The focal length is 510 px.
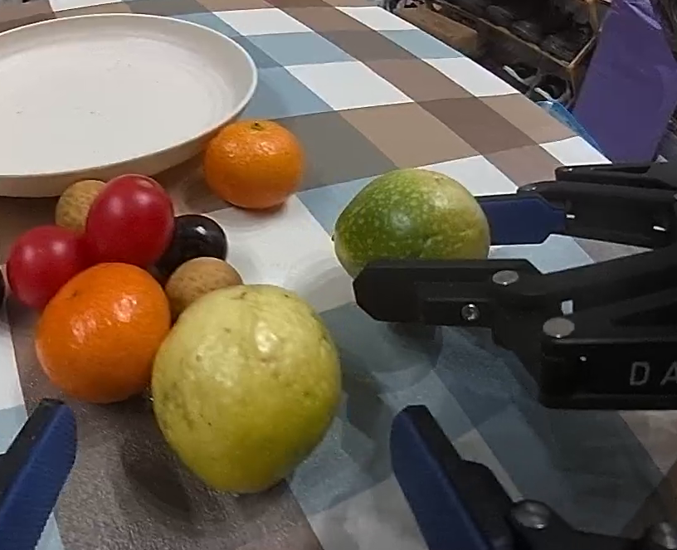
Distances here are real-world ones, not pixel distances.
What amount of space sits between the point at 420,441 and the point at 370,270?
0.203 ft

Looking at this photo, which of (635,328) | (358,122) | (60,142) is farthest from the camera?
(358,122)

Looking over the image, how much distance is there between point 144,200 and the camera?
5.76 inches

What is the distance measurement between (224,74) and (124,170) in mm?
125

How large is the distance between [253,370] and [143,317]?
1.45 inches

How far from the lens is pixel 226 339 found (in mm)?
114

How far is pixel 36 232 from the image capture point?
0.141 metres

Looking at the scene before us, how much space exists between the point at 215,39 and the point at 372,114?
10.7cm

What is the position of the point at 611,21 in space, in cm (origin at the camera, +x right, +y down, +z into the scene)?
(77.5, -66.0, 111.4)

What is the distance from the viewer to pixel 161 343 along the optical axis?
129 millimetres

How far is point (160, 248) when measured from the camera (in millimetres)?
155

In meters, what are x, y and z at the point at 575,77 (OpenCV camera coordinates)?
(0.724, -0.563, 1.315)

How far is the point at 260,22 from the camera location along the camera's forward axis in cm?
38.9

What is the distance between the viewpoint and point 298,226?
0.216 meters

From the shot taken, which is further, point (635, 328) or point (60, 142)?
point (60, 142)

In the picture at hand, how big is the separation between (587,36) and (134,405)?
1.588 m

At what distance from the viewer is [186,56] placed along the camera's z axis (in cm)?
29.6

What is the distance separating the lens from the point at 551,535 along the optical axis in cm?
7.1

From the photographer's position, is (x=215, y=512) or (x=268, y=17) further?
(x=268, y=17)

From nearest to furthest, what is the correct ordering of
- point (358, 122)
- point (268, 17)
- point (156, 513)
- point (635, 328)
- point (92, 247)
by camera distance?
point (635, 328)
point (156, 513)
point (92, 247)
point (358, 122)
point (268, 17)

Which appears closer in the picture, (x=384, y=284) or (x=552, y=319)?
(x=552, y=319)

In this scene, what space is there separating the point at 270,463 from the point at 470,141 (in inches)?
9.77

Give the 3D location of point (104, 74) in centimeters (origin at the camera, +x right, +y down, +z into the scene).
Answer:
(-14.1, -12.7, 27.7)
